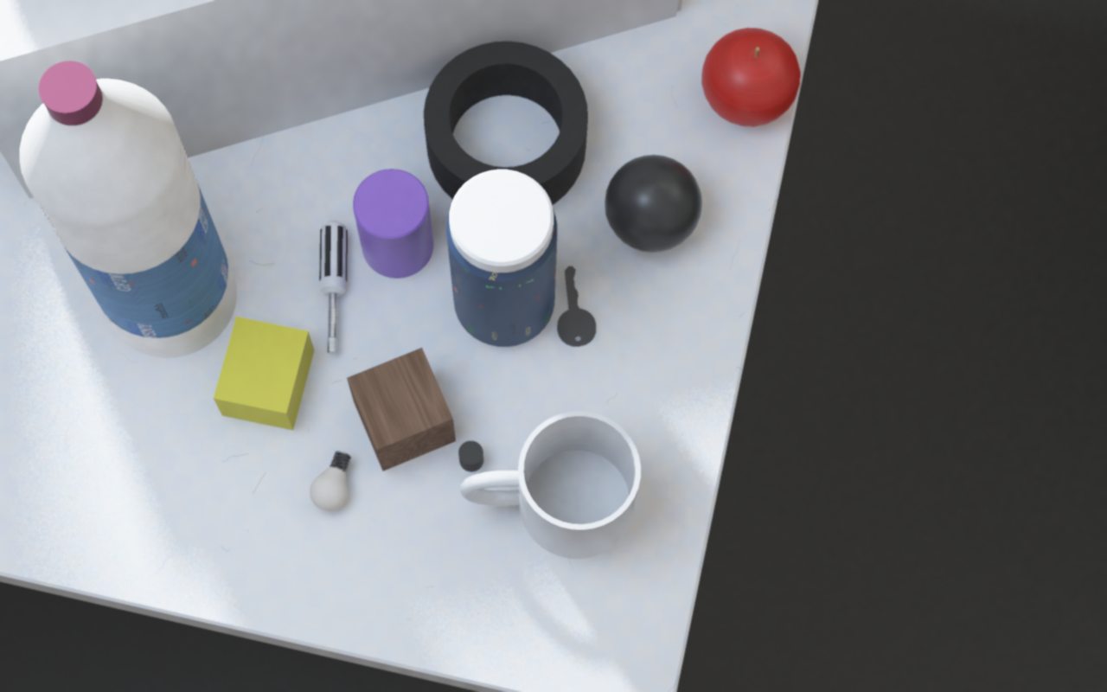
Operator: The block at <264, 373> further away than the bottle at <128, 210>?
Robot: yep
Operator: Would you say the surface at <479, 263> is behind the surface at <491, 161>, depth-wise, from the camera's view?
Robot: nope
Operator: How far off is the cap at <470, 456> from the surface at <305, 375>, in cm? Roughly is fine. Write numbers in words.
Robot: twelve centimetres
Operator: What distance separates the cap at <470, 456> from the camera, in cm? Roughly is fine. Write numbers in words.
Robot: one hundred twenty-five centimetres
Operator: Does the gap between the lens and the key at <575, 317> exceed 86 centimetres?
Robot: yep
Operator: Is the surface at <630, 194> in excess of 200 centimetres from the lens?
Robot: nope
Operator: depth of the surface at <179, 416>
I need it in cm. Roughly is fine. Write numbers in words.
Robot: one hundred twenty-eight centimetres
